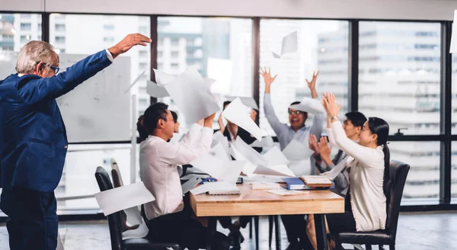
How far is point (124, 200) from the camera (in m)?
2.609
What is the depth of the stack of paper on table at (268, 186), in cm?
315.6
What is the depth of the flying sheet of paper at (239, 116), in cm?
277.9
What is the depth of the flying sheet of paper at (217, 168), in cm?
276.6
